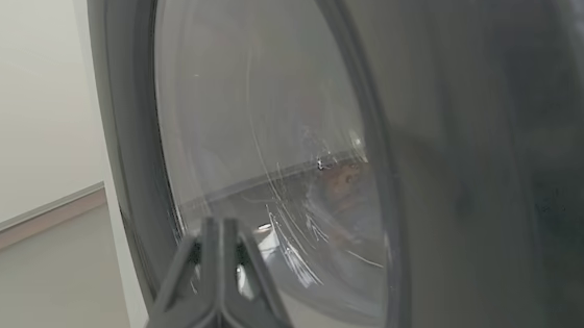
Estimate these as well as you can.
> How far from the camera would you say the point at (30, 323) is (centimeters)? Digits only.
82.9
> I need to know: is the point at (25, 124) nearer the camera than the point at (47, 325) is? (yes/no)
no
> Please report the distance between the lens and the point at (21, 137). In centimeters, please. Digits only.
103.1
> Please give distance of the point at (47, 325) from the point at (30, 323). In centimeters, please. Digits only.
3.7
